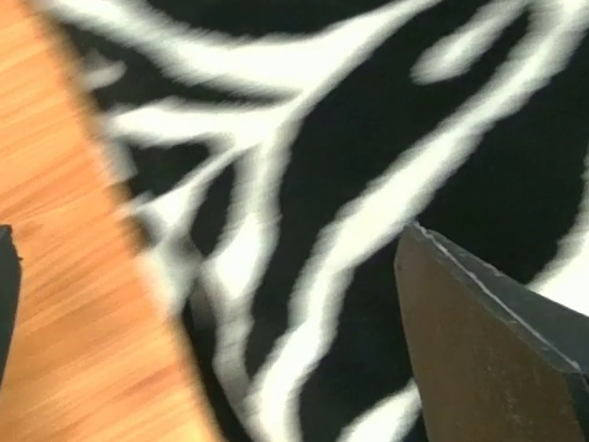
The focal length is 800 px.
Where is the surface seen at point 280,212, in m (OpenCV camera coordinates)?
(-0.007, -0.004, 0.336)

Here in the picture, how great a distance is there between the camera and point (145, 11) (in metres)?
0.337

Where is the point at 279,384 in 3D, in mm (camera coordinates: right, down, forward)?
(-8, 72, 366)

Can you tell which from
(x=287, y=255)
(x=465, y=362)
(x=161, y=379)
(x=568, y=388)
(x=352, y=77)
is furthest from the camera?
(x=161, y=379)

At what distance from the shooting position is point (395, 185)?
320 mm

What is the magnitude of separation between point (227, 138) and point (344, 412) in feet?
0.414

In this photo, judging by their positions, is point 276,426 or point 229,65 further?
point 276,426

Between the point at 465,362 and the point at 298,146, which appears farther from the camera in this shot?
the point at 298,146

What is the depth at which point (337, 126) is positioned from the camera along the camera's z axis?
12.54 inches

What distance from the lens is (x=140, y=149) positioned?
37.6 cm

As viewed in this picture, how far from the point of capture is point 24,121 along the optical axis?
1.521 ft

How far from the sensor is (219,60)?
32.9 cm

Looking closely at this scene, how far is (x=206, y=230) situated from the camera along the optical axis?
361mm

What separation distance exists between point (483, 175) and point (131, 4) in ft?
0.544

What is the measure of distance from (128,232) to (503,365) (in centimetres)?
38.9

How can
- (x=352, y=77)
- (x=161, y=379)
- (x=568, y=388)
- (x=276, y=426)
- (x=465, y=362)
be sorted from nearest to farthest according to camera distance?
1. (x=568, y=388)
2. (x=465, y=362)
3. (x=352, y=77)
4. (x=276, y=426)
5. (x=161, y=379)

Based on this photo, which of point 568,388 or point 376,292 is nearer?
point 568,388

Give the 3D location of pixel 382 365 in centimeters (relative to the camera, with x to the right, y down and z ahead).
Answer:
(3.4, 5.7, 33.1)

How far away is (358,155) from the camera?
318 millimetres

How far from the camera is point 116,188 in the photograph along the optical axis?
18.50 inches

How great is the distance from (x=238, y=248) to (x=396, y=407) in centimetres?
9.3

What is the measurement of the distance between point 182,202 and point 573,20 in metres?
0.188

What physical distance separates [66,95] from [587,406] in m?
0.436
